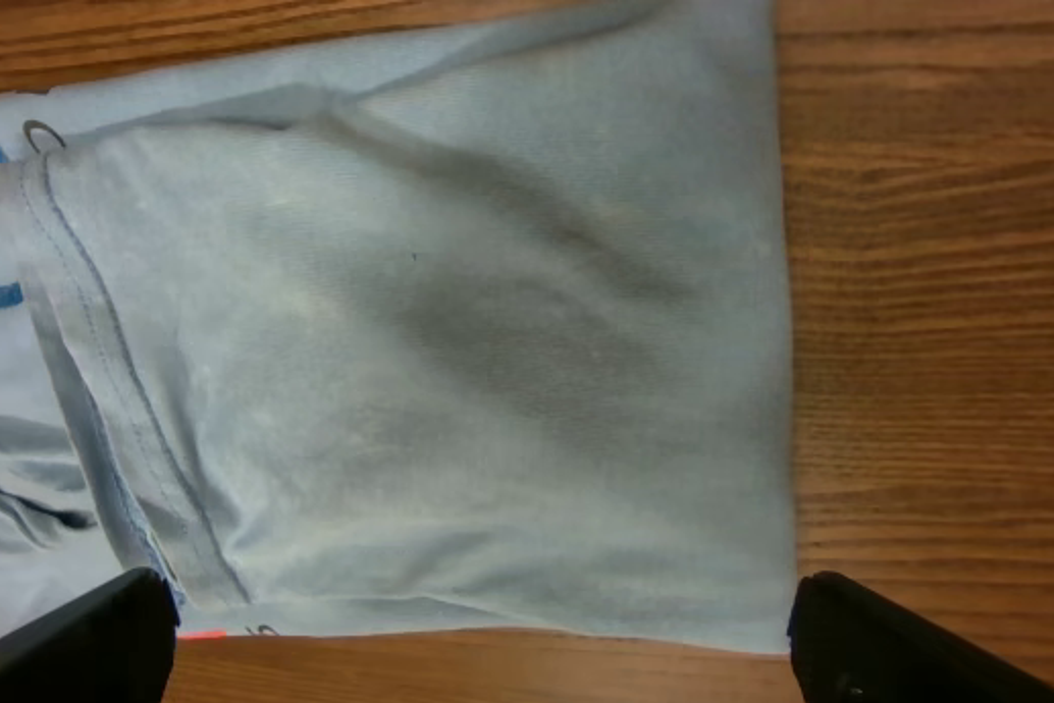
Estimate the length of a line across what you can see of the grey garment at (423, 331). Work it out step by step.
Actual size ≈ 23.5 cm
Endpoints: (42, 339), (788, 325)
Apparent size = sqrt((788 - 42)^2 + (339 - 325)^2) = 746 px
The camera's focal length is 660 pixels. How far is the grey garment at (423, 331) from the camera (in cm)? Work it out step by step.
Distance from the camera = focal length * actual size / apparent size = 660 * 23.5 / 746 = 20.8 cm
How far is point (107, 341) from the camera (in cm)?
22.0
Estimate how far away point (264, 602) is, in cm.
25.2
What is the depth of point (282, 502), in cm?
22.1
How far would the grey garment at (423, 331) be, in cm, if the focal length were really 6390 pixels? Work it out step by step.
Distance from the camera = focal length * actual size / apparent size = 6390 * 23.5 / 746 = 201.3 cm
